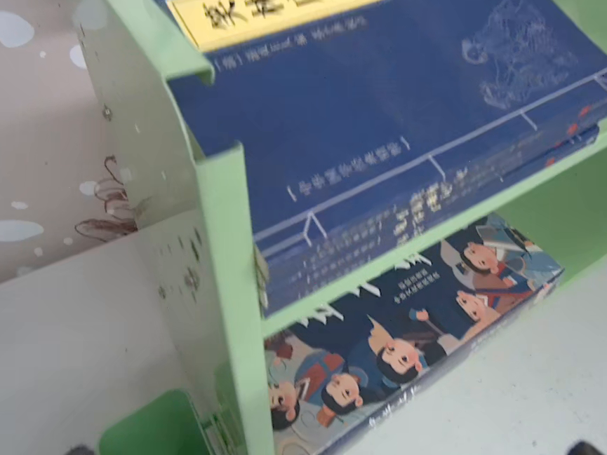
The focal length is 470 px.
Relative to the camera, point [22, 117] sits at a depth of 46.8 centimetres.
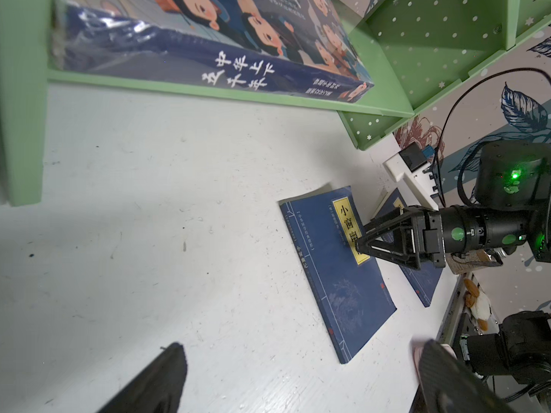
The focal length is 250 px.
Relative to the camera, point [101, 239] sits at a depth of 19.9 centimetres.
